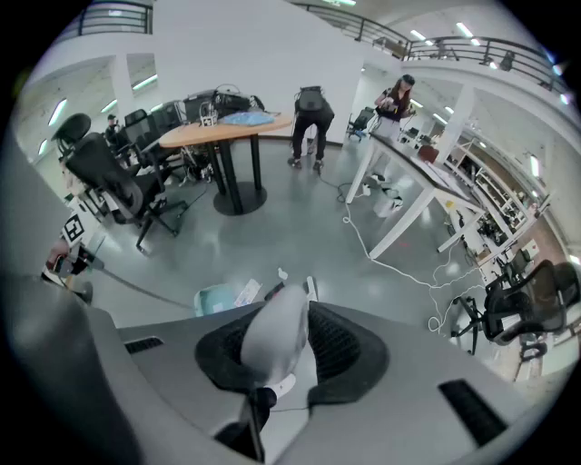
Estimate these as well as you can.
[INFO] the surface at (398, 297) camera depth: 34.9 in
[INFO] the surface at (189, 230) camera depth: 43.3 in
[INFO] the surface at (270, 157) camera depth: 82.6 in
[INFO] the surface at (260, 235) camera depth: 44.7 in
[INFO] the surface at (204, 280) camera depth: 33.7 in
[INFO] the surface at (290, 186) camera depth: 63.3 in
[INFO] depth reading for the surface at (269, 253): 40.9 in
